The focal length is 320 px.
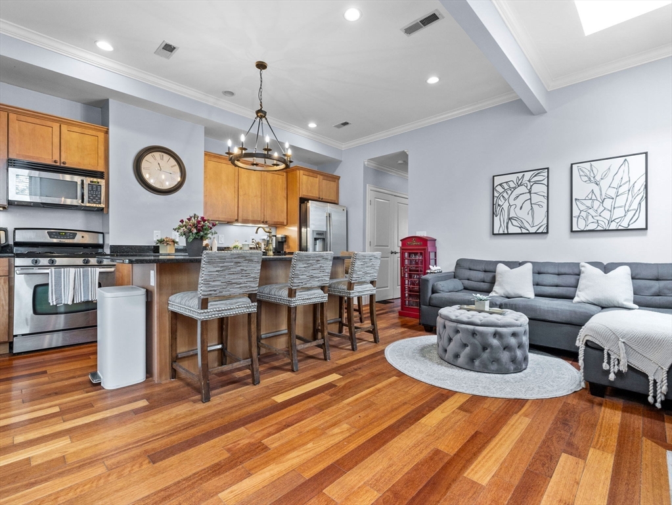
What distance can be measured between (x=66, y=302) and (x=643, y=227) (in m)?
5.92

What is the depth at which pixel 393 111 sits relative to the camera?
4840mm

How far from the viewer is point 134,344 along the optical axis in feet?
8.01

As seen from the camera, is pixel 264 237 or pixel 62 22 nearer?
pixel 62 22

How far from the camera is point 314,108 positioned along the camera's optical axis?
15.5 ft

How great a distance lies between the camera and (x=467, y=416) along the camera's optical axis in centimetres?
201

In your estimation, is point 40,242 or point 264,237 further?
point 264,237

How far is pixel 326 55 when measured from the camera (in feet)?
11.3

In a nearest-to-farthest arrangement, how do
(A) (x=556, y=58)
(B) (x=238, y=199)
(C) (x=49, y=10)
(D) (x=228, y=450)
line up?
1. (D) (x=228, y=450)
2. (C) (x=49, y=10)
3. (A) (x=556, y=58)
4. (B) (x=238, y=199)

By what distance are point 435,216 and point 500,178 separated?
1.03 meters

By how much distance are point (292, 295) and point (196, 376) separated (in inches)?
36.0

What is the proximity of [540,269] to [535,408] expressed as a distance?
2168 millimetres

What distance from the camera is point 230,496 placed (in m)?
1.34

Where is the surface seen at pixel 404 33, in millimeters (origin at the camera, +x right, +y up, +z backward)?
(649, 2081, -3084)

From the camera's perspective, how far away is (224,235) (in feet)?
17.8

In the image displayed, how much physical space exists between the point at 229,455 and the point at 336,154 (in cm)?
552

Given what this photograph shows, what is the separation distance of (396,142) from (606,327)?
4186 mm

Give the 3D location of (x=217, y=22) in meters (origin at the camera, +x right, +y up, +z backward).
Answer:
(-1.06, 2.07, -2.92)

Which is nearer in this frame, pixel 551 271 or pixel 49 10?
pixel 49 10

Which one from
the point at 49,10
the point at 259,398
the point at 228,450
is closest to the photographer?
the point at 228,450

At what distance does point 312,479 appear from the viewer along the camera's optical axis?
1449 mm

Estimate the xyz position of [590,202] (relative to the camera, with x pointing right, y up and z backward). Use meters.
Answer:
(2.88, 0.57, -3.68)

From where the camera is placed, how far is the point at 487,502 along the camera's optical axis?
4.32 feet
